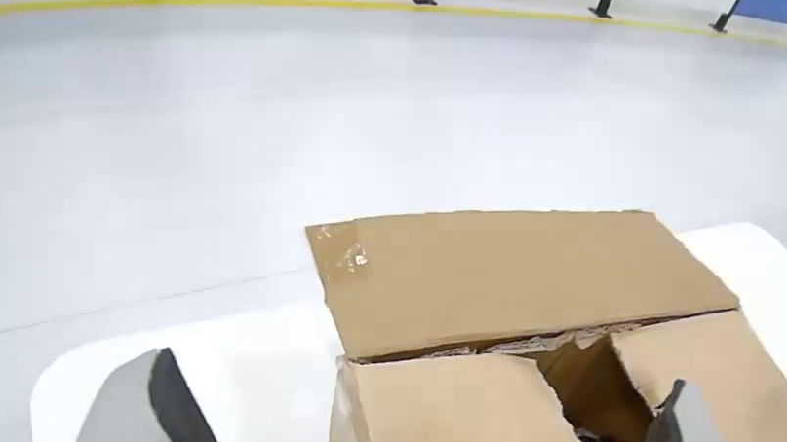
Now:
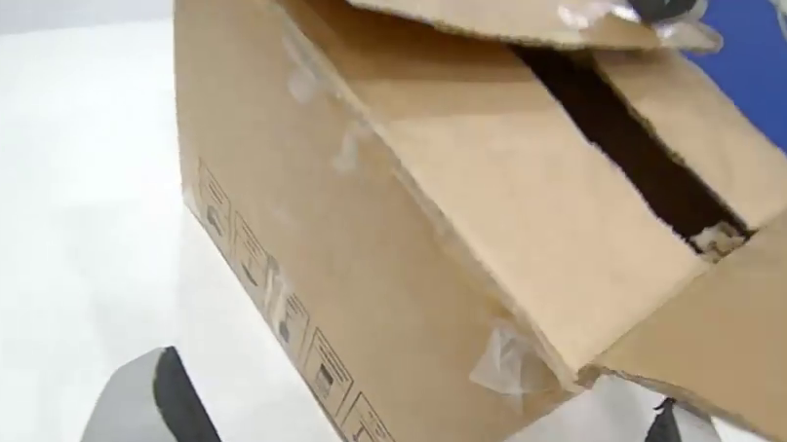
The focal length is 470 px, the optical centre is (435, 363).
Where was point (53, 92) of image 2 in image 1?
[234, 379]
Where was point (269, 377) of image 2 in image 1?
out of view
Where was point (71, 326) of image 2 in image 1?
out of view
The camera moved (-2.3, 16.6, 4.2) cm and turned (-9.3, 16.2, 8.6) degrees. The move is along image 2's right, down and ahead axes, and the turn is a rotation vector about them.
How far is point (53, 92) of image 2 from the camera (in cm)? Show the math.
Same point in image 1: (234, 379)
Lens distortion: too large to triangulate
Depth by eye ≈ 28.9 cm
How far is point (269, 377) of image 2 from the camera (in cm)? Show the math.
Same point in image 1: out of view, so can't triangulate
Depth by eye ≈ 25.8 cm
